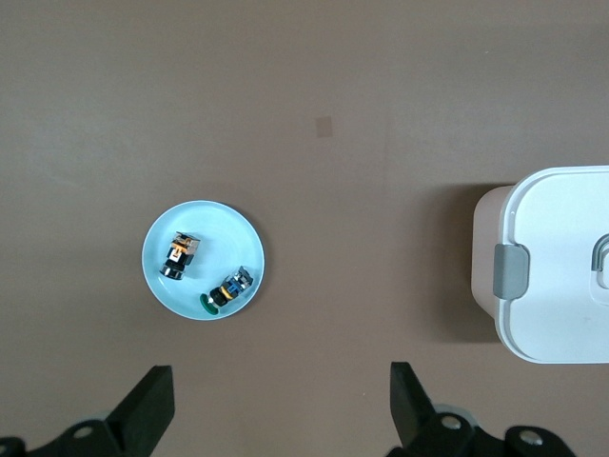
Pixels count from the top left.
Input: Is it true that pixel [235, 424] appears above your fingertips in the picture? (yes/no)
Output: no
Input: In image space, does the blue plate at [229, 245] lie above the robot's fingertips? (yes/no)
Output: yes
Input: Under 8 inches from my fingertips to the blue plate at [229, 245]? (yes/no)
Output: no
